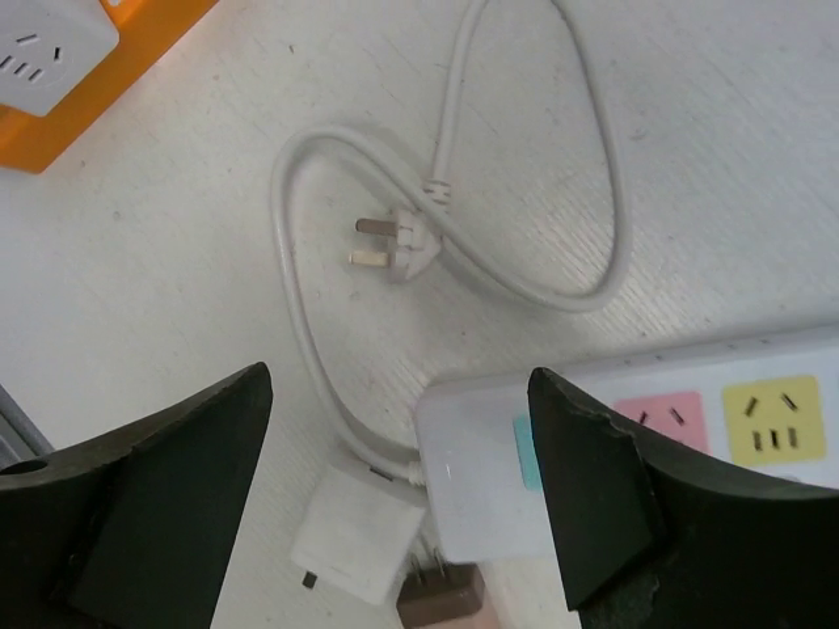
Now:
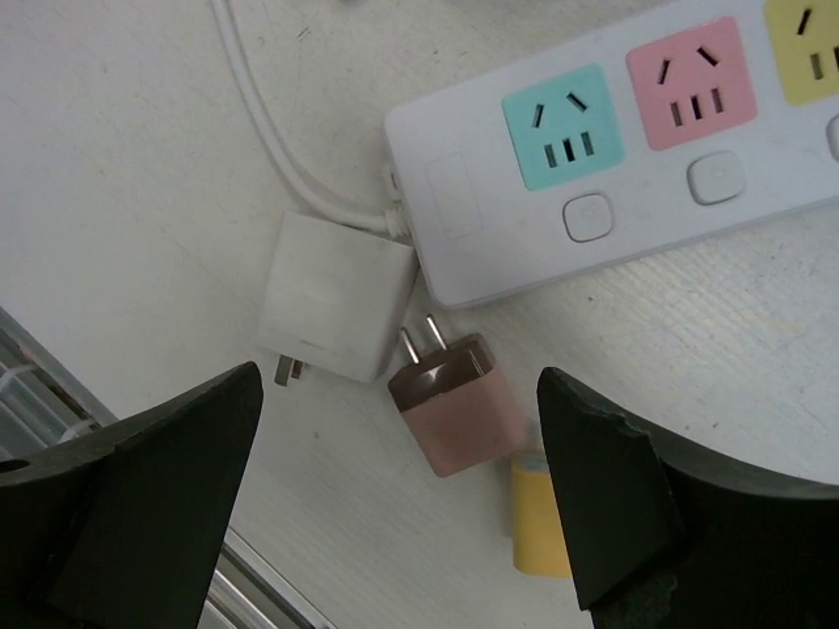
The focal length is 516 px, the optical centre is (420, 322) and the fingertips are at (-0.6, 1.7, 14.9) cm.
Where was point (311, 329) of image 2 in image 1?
[338, 558]
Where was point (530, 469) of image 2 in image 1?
out of view
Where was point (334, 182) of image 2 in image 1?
[367, 419]
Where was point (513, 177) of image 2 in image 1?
[515, 476]
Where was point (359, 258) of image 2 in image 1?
[384, 513]
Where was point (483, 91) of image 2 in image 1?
[499, 400]
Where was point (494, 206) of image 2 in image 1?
[498, 496]
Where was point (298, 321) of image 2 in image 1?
[328, 551]
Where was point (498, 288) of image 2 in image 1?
[494, 558]
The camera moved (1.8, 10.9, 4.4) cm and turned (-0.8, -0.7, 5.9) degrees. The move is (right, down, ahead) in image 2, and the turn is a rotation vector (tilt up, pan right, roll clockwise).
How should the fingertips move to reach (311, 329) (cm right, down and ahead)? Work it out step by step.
Same point in image 1: (338, 558)
Lens distortion: small
Corrected for the turn = (338, 558) rotated by (0.8, 0.7, -5.9) degrees = (369, 556)
Disparity in y = 556 - 329 = 227 px
Pixels from centre = 556 - 322 = 234 px
Depth = (focal length * move down - pixels from centre * move ahead) / disparity = (516 * 10.9 - 234 * 4.4) / 227 = (5624.4 - 1029.6) / 227 = 4594.8 / 227 = 20.2 cm
Right of the camera = (x - centre x) * depth / focal length = (311 - 420) * 20.2 / 516 = -4.3 cm
Down from the camera = (y - centre y) * depth / focal length = (329 - 322) * 20.2 / 516 = 0.3 cm
From the fingertips = (right, down, depth) - fingertips = (-4.3, 0.3, 20.2) - (-0.6, 1.7, 14.9) = (-3.7, -1.4, 5.3) cm
Would closing now pinch that exact spot? no
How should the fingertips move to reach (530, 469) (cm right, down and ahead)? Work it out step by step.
Same point in image 1: out of view, so can't triangulate
Depth ≈ 19.7 cm
Right of the camera = (x - centre x) * depth / focal length = (530 - 420) * 19.7 / 516 = 4.2 cm
Down from the camera = (y - centre y) * depth / focal length = (469 - 322) * 19.7 / 516 = 5.6 cm
From the fingertips = (right, down, depth) - fingertips = (4.2, 5.6, 19.7) - (-0.6, 1.7, 14.9) = (4.8, 3.9, 4.8) cm
Would closing now pinch that exact spot? no
